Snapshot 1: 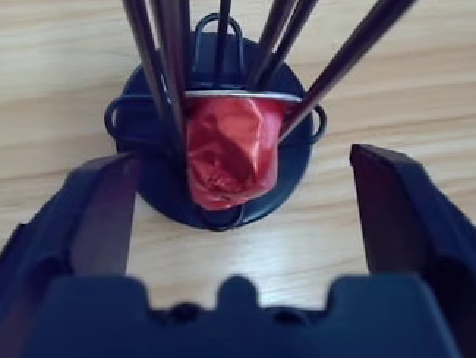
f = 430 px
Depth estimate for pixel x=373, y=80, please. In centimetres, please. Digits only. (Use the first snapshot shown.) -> 26.2
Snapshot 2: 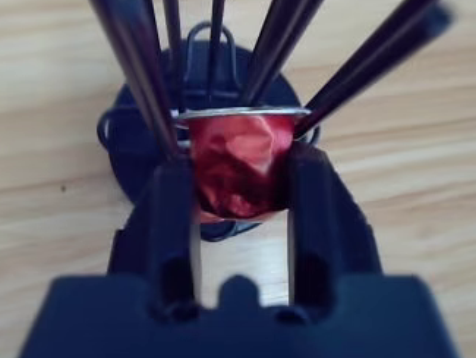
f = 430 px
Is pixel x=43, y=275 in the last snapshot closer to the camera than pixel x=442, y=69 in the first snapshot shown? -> yes
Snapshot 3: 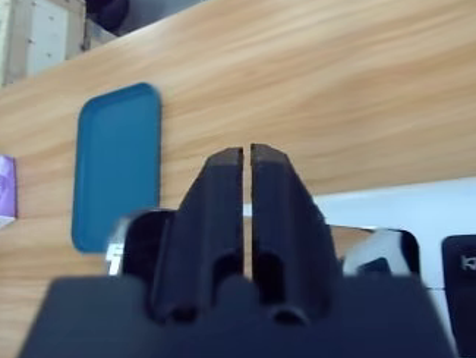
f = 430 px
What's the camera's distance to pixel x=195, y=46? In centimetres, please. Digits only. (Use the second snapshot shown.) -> 24.3
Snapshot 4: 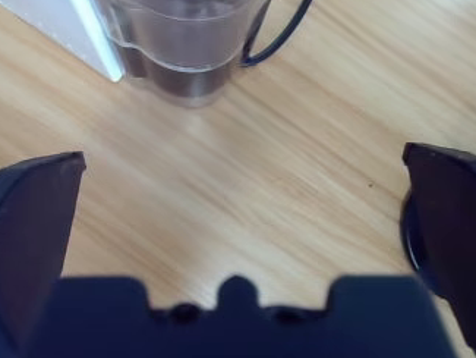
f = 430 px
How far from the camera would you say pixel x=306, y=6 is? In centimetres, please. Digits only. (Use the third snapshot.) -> 49.4
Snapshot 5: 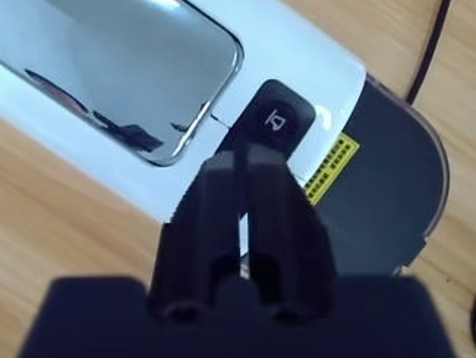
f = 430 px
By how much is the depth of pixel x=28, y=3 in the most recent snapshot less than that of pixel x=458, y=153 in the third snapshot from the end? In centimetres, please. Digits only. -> 25.1
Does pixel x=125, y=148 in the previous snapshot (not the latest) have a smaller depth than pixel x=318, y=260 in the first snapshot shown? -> no
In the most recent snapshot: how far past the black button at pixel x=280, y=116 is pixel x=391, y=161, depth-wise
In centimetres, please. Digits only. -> 5.3
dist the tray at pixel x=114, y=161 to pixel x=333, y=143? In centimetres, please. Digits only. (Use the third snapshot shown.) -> 32.7
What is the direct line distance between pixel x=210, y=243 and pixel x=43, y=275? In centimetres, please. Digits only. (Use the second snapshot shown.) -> 9.0
